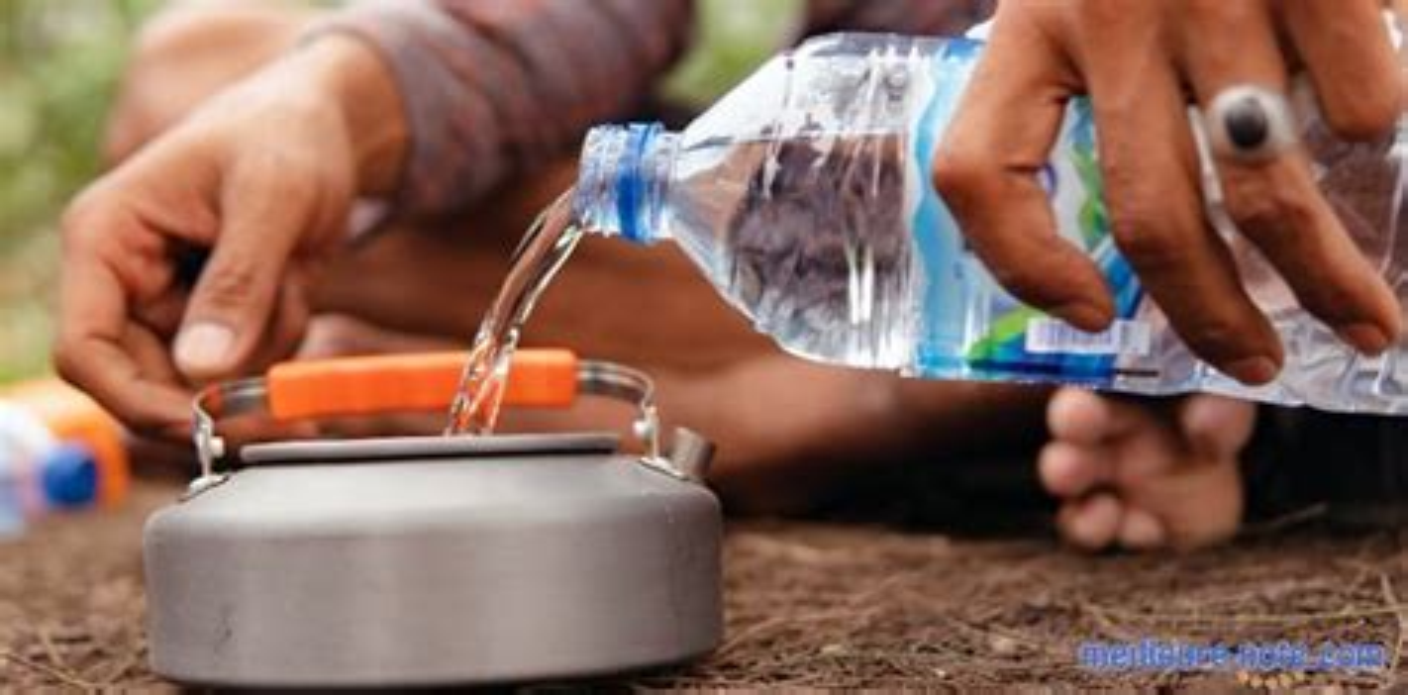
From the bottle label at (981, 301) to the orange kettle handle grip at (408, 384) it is 16.4 cm.
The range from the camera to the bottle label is 100.7 cm.
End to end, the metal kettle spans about 13.6 cm.
